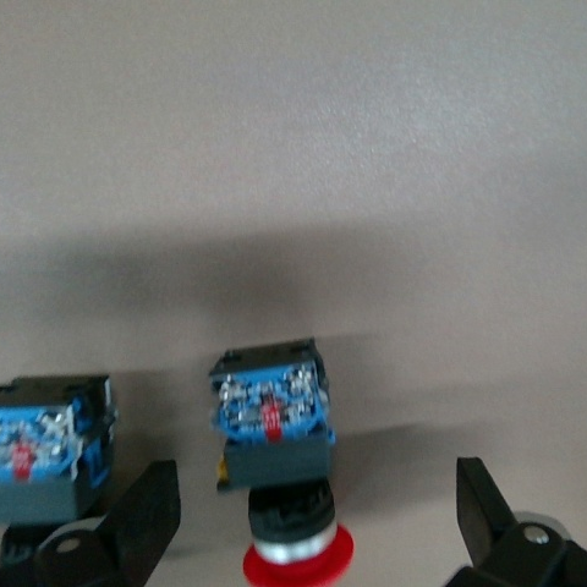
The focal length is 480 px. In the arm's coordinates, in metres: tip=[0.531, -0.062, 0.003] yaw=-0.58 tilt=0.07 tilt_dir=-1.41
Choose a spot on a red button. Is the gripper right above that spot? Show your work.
Red button: at (285, 502)
Where the gripper would land: (317, 467)
Error right in the picture: about -0.011 m
Error up in the picture: about -0.006 m
Picture right, in the arm's axes = (cos(yaw), sin(yaw)) = (cos(-0.58), sin(-0.58)) = (0.836, -0.548)
Picture up, in the arm's axes = (-sin(yaw), cos(yaw)) = (0.548, 0.836)
Move = error right * picture right + error up * picture up = -0.011 * (0.836, -0.548) + (-0.006) * (0.548, 0.836) = (-0.012, 0.001) m
Target = tip + move = (0.531, -0.062) + (-0.012, 0.001) = (0.519, -0.061) m
Length of the move = sqrt((-0.012)^2 + 0.001^2) = 0.012 m
Lined up (within 0.02 m)? 0.012 < 0.02, so yes
